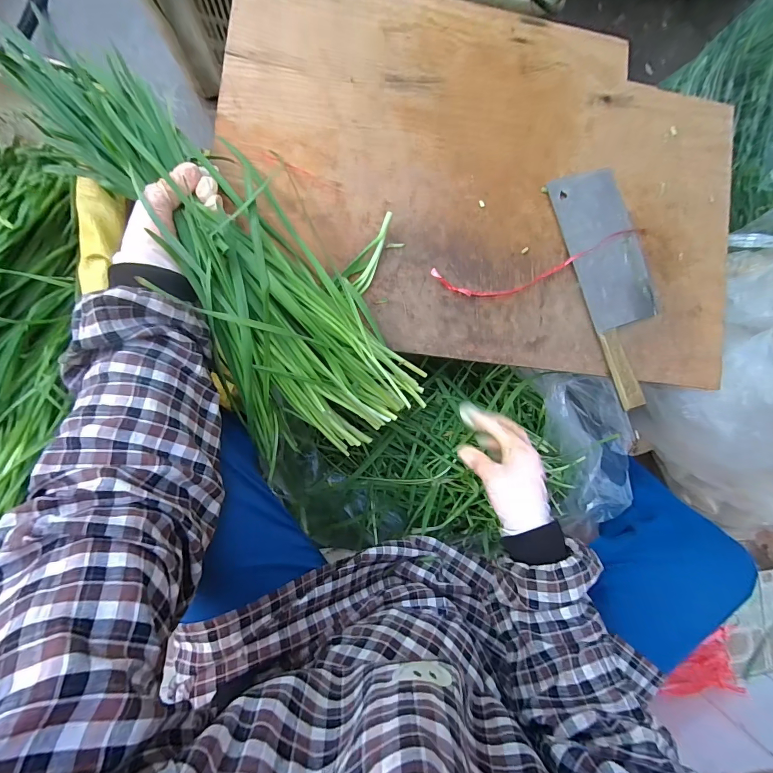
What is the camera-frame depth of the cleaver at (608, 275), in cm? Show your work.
Edge pixels: (565, 177), (643, 404)
Actual span parallel to the image plane: about 30.2 cm
Span in pixels = sqrt((643 - 565)^2 + (404 - 177)^2) = 240 px
Focal length: about 370 px
Distance = focal length * actual span / span in pixels = 370 * 30.2 / 240 = 46.6 cm
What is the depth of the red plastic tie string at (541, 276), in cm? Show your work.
Edge pixels: (430, 275), (643, 233)
Actual span parallel to the image plane: about 26.5 cm
Span in pixels = sqrt((643 - 430)^2 + (275 - 233)^2) = 217 px
Distance = focal length * actual span / span in pixels = 370 * 26.5 / 217 = 45.2 cm
